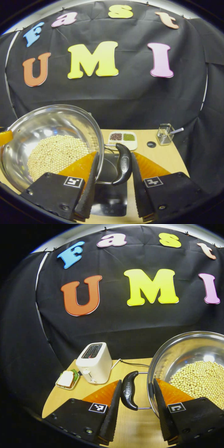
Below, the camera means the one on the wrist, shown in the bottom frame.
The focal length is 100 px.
[request] The white toaster at pixel x=94, y=362 vs the sandwich at pixel x=67, y=379, which is nearer the lens?
[reply] The white toaster
[request] How far away does the spot at x=159, y=364 sit from the point where this was shot? A rough figure will do.
[reply] Approximately 16 centimeters
[request] Tell me how far it is between the sandwich at pixel x=67, y=379 and the stainless steel pot at pixel x=187, y=348. A rough figure will do.
[reply] Approximately 56 centimeters
[request] distance camera the spot at x=62, y=336
A rough figure will do.
[reply] Approximately 71 centimeters
[request] Please determine how far apart the white toaster at pixel x=94, y=362 and the spot at x=75, y=385 are. A rough figure will do.
[reply] Approximately 22 centimeters
[request] Need depth of the stainless steel pot at pixel x=187, y=348 from the camera. A rough figure will do.
[reply] Approximately 18 centimeters
